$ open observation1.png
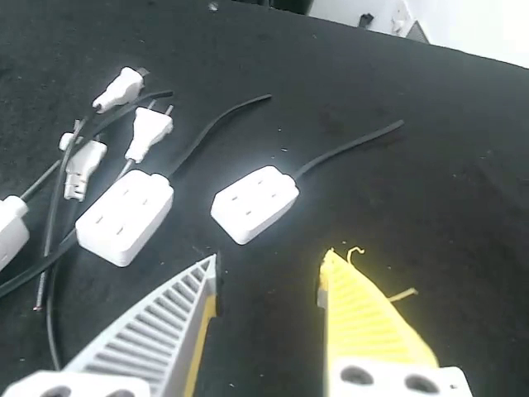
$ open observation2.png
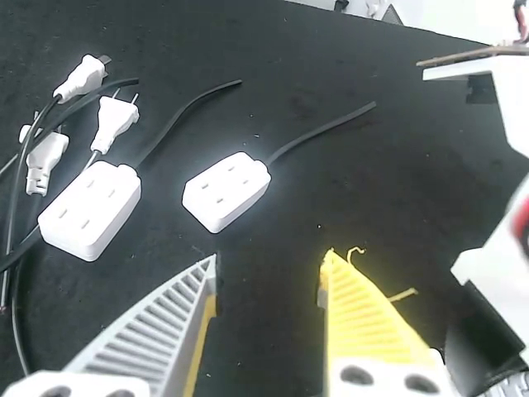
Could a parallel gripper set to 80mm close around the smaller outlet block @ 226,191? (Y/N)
Y

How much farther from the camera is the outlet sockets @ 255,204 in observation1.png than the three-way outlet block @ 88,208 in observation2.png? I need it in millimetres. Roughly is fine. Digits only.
31

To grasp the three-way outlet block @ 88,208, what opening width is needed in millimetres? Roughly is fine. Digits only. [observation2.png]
33

